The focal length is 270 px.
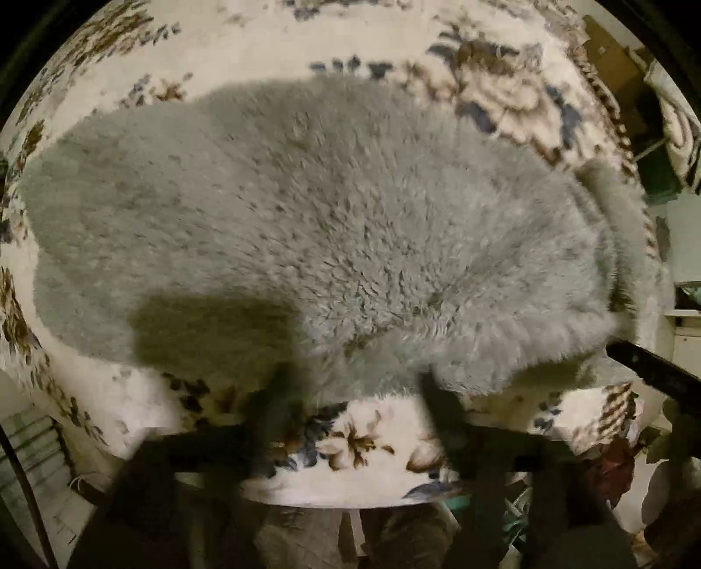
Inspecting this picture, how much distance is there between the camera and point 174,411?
166mm

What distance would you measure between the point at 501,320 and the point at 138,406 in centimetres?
29.7

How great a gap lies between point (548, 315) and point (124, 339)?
0.312 meters

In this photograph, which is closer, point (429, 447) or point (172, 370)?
point (172, 370)

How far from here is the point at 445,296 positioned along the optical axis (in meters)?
0.160

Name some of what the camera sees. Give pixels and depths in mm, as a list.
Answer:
- floral blanket (359, 447): 192 mm

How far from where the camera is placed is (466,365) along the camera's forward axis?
160 mm

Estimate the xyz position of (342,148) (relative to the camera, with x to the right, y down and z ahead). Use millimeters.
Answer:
(-6, -95, 153)

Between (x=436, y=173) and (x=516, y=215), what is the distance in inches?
2.81

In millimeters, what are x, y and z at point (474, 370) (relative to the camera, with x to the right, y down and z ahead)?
(82, 49, 160)

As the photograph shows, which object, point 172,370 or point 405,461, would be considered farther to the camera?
point 405,461

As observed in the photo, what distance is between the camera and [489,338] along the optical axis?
16.1 centimetres

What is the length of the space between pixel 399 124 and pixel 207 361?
20.6 cm

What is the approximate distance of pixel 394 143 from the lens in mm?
158

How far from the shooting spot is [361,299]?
0.513ft

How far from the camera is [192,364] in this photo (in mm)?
146

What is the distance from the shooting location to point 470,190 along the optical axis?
0.164 meters
